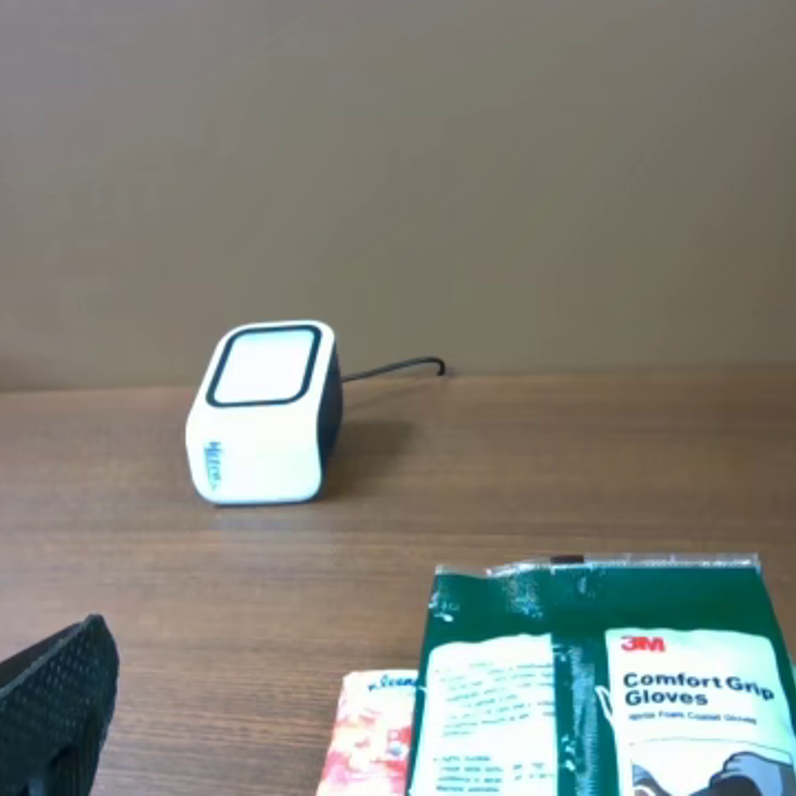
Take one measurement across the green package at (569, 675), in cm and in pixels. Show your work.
Actual span: about 13.2 cm
Endpoints: (421, 675), (790, 675)
Span in the image = 790 - 421 = 369 px
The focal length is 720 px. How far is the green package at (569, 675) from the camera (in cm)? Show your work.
Distance from the camera = focal length * actual span / span in the image = 720 * 13.2 / 369 = 25.8 cm
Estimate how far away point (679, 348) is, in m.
0.61
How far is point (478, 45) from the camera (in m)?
0.52
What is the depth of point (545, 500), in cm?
45.1
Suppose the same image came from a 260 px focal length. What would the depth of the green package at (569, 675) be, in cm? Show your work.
Distance from the camera = focal length * actual span / span in the image = 260 * 13.2 / 369 = 9.3 cm
